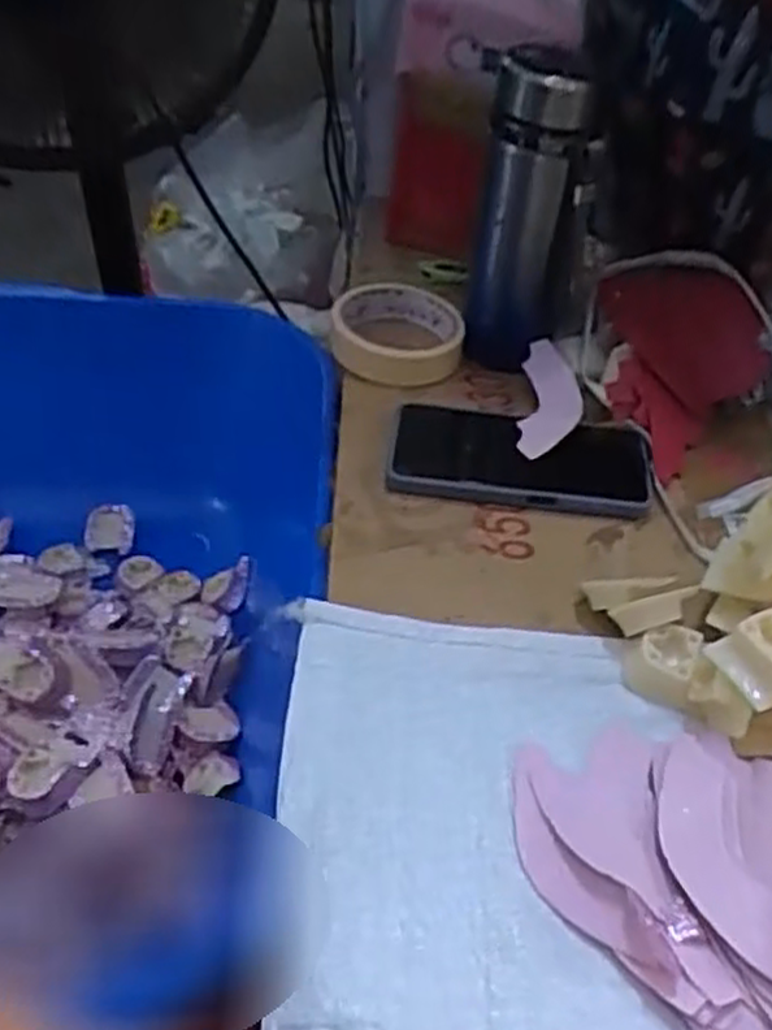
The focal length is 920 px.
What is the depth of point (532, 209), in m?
0.592
